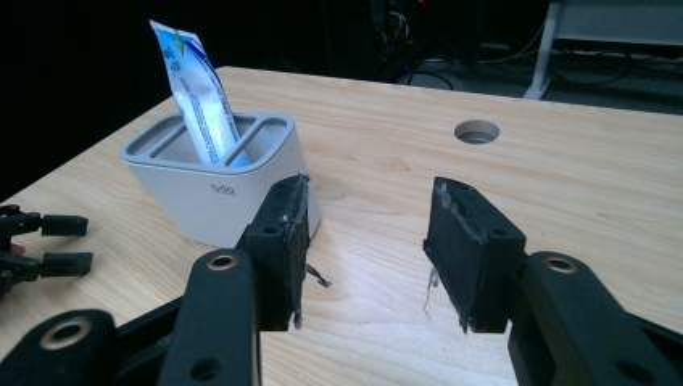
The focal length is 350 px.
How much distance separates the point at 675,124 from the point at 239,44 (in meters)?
1.346

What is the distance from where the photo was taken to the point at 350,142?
1.440 feet

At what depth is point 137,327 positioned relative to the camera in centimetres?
6.3

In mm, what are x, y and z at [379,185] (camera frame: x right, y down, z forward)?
(41, -7, 371)

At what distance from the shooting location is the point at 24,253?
40.0cm

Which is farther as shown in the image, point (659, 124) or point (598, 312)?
point (659, 124)

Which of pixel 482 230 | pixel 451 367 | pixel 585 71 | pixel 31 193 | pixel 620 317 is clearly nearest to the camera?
pixel 620 317

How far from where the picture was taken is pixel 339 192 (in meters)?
0.376

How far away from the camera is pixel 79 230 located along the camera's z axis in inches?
15.61

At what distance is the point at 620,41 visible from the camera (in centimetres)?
131.0

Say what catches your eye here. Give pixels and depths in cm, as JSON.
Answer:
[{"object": "holder", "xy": [213, 176], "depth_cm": 25.2}]

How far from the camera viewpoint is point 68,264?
0.334 metres

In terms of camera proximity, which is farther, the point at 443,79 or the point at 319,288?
the point at 443,79

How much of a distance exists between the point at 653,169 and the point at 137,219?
0.534 m

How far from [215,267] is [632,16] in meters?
1.728

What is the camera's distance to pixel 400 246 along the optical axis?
0.309 meters

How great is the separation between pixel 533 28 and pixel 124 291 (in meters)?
2.055

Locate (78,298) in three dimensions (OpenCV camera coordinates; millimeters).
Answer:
(-255, 103, 337)
